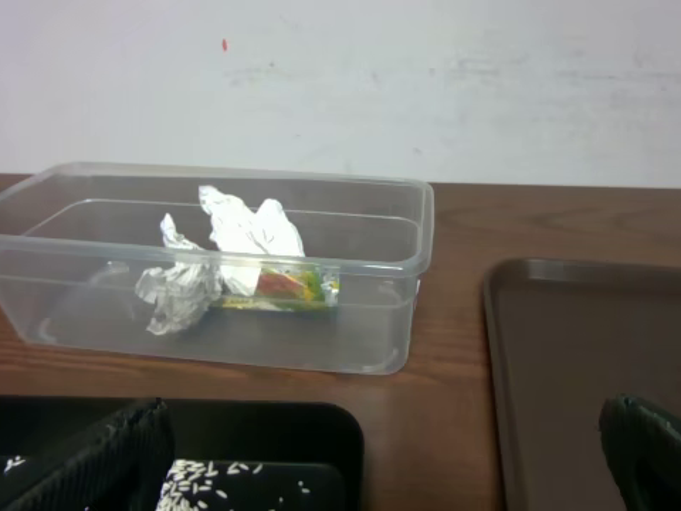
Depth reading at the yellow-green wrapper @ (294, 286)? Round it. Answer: About 11 inches from the camera.
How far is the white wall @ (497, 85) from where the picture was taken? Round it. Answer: 21 inches from the camera.
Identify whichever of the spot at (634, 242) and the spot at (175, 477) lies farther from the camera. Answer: The spot at (634, 242), I'd say.
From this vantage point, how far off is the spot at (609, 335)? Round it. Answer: Close to 14 inches.
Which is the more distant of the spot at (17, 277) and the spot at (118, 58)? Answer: The spot at (118, 58) lies farther out.
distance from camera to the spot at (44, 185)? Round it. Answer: The depth is 16 inches.
